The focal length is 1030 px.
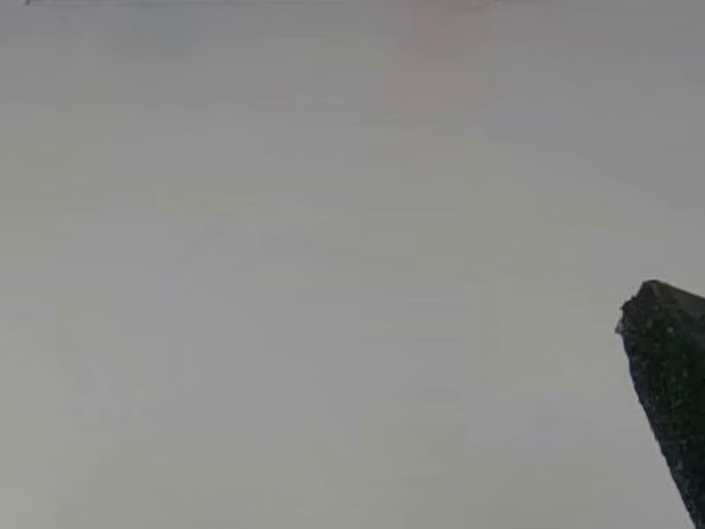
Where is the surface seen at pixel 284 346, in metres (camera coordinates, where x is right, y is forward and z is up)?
(-0.022, 0.320, -0.025)

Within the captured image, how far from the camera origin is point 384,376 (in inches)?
12.29

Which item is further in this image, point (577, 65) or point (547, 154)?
point (577, 65)

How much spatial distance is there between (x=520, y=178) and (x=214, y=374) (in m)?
0.161

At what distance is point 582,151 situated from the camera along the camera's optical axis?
0.432m

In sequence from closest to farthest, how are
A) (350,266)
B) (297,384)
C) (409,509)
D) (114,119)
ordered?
1. (409,509)
2. (297,384)
3. (350,266)
4. (114,119)

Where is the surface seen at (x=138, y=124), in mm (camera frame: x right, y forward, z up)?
(-90, 422, 58)

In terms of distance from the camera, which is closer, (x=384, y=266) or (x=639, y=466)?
(x=639, y=466)

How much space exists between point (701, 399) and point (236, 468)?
181mm

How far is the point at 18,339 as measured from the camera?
308 mm

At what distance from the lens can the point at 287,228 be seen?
0.369 m

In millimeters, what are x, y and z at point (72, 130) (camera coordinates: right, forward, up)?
(-116, 413, 56)

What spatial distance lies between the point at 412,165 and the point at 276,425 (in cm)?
15.4

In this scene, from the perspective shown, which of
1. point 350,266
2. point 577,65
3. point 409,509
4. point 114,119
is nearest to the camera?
point 409,509

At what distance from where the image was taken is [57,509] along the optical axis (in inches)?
10.12

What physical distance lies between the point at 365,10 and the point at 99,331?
271mm

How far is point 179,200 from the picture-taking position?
379 mm

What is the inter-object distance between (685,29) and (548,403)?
0.936ft

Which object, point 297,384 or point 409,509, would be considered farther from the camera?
point 297,384

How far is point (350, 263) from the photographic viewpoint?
0.357 metres

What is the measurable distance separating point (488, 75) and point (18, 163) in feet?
0.696

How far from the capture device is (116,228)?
0.360m

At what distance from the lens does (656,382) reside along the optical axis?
0.406 ft
